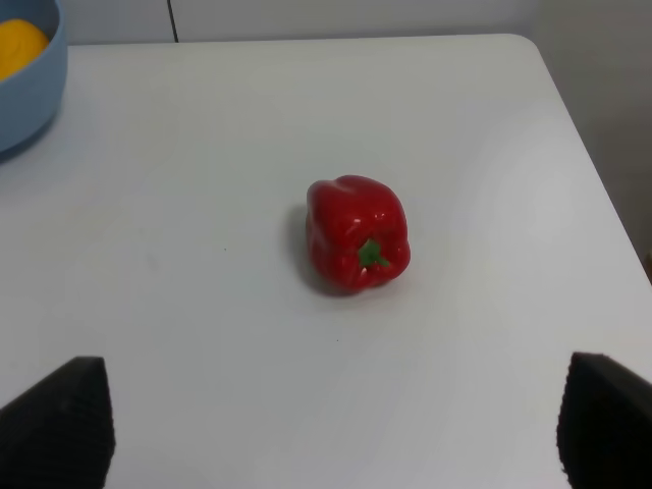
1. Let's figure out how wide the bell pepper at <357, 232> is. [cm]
7.4
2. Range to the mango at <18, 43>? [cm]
52.6
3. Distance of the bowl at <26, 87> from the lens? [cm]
47.8
